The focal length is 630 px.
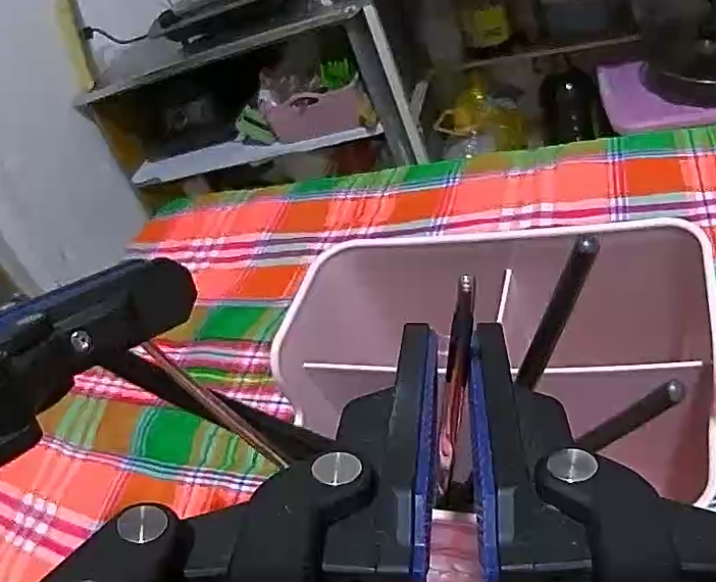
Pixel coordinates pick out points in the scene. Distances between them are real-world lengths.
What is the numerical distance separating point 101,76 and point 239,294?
1.136 m

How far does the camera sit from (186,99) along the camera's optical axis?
1.475m

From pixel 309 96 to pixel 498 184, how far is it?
32.93 inches

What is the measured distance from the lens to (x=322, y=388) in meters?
0.236

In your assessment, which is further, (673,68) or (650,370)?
(673,68)

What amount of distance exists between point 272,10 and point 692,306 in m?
1.155

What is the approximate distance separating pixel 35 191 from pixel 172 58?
1.417 feet

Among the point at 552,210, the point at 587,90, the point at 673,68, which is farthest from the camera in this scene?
the point at 587,90

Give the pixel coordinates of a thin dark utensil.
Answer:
[462, 319]

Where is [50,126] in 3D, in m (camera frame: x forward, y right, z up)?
(1.275, -0.712, 0.341)

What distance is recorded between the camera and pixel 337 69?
1224 mm

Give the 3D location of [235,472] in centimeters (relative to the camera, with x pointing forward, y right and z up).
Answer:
(35.9, -7.4, -10.8)

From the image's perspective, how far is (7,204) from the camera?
1.218 m

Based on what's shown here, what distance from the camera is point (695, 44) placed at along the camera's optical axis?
110.5cm

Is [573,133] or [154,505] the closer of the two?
[154,505]

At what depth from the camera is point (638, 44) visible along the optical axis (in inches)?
49.56

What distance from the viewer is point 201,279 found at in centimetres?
54.3

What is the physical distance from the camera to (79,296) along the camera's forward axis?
0.476 ft

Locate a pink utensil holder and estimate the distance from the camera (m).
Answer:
[697,319], 0.180 m
